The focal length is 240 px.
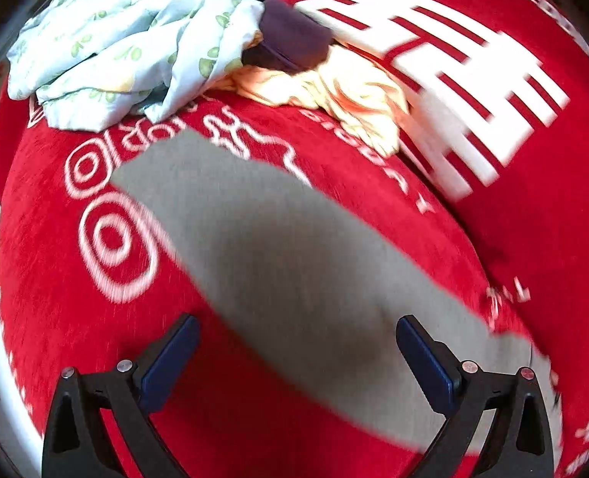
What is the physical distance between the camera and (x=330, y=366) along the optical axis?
115 millimetres

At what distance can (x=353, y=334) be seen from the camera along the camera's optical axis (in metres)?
0.127

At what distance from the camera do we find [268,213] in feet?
0.500

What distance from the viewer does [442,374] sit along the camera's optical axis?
0.060 meters

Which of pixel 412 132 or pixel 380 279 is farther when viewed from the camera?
pixel 412 132

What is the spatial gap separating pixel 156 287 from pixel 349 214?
0.452 ft

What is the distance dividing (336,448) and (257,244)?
0.129m

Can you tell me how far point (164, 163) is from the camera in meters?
0.150

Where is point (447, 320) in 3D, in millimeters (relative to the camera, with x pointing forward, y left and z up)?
(155, -125, -66)

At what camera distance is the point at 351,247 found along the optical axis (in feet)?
0.516

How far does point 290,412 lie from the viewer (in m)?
0.096

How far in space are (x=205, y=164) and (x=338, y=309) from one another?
13.6 centimetres

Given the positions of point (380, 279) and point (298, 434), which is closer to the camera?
point (298, 434)

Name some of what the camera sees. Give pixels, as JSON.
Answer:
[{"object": "pale blue printed garment", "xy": [115, 56]}]

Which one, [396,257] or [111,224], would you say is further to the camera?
[396,257]

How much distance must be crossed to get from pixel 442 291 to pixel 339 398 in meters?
0.128

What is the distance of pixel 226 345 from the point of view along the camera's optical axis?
10.6 cm

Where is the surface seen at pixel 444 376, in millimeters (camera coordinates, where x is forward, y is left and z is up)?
(58, -51, -46)
